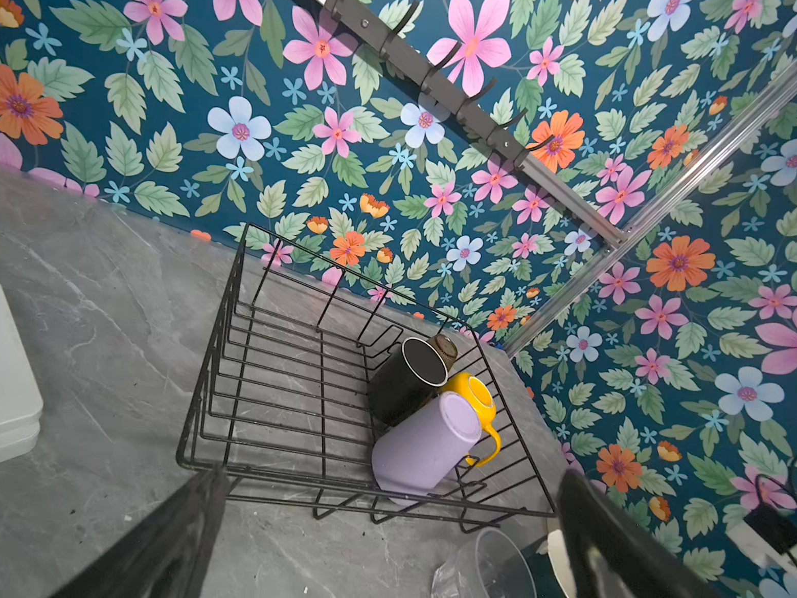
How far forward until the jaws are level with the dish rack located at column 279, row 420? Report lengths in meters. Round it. 0.26
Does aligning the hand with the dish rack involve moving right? no
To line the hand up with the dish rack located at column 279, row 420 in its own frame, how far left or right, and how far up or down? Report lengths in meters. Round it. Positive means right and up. [-0.14, -0.24]
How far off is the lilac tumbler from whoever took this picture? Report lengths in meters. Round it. 0.39
